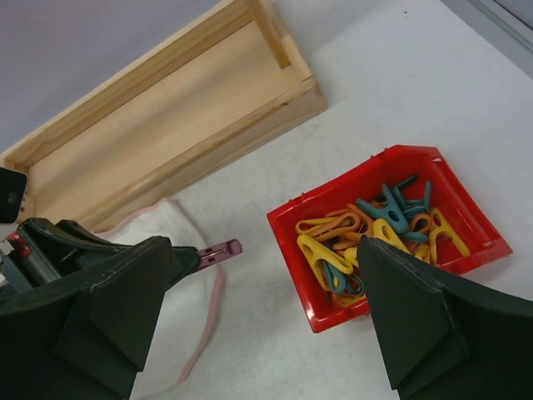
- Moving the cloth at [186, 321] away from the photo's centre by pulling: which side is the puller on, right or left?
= left
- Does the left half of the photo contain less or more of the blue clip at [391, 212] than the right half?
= less
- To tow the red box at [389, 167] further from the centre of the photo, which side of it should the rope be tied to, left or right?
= right
